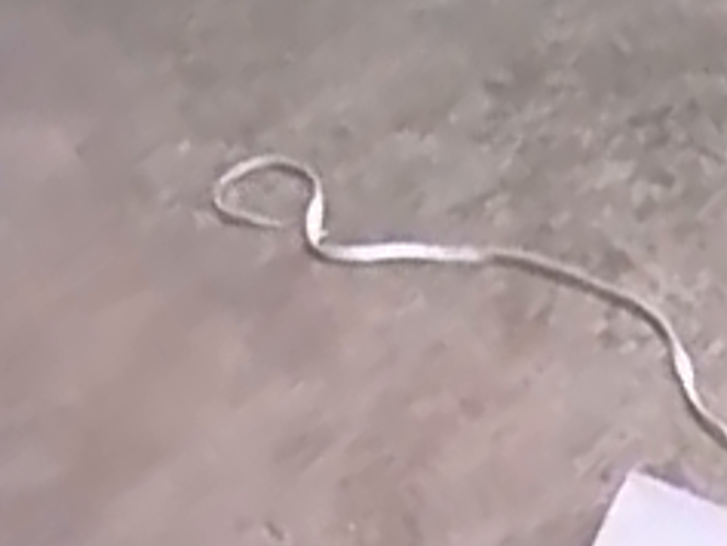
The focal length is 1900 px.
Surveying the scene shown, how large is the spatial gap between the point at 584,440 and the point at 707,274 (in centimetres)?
14.4

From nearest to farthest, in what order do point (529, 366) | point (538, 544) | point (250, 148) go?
point (538, 544), point (529, 366), point (250, 148)

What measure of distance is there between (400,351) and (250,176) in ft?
0.561

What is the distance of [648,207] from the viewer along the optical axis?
3.789 ft

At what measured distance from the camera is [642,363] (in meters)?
1.059

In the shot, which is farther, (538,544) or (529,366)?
(529,366)

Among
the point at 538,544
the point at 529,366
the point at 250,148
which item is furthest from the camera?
the point at 250,148

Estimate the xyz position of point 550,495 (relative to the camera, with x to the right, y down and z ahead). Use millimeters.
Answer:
(98, 117, 997)

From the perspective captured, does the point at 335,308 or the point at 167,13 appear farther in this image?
the point at 167,13

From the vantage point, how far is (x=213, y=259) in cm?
115.2

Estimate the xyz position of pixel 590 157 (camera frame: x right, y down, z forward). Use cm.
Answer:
(14.3, -7.2, 119.0)

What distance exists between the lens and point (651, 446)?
1.009m

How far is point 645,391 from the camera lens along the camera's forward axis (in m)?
1.042

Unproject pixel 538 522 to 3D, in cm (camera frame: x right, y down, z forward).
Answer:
(9.1, 13.0, 98.3)

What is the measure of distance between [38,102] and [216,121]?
151 millimetres

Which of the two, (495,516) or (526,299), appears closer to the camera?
(495,516)

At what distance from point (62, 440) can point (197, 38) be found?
362 millimetres

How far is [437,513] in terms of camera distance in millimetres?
1003

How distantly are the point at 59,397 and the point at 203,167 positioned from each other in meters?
0.191

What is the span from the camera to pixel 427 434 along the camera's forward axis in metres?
1.042

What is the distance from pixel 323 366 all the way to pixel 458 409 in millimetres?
87

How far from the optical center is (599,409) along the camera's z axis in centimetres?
103.8

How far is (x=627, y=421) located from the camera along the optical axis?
3.372ft
